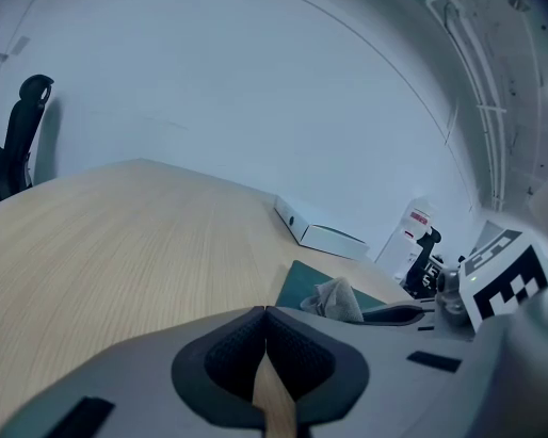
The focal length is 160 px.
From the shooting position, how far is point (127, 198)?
0.285m

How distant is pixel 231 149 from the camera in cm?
86.5

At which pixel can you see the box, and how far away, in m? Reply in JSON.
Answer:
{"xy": [319, 232], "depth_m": 0.399}

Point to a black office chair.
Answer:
[18,139]

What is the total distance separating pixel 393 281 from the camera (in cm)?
43.1

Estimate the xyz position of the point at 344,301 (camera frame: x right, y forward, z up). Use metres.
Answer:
(0.073, 0.147, -0.083)

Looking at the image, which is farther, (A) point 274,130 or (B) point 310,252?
(A) point 274,130

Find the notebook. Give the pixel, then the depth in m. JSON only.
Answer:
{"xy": [305, 286], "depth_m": 0.230}

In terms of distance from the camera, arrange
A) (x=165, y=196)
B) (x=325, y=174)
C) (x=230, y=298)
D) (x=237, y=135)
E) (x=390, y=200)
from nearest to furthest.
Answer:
(x=230, y=298) → (x=165, y=196) → (x=237, y=135) → (x=325, y=174) → (x=390, y=200)

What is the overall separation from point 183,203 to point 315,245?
0.361 metres

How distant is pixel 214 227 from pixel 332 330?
12.15 inches

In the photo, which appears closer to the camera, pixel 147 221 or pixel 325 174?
pixel 147 221

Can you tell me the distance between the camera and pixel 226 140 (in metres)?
0.837

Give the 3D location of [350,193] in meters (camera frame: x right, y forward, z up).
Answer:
(0.586, 1.187, 0.199)

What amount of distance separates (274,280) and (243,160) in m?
0.813

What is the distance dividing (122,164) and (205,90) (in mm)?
584

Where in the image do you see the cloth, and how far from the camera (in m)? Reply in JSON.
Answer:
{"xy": [335, 298], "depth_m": 0.146}

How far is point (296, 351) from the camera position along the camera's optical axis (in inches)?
2.66

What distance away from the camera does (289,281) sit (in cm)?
22.7

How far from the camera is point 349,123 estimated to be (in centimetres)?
97.6

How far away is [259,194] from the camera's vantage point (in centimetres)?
82.2
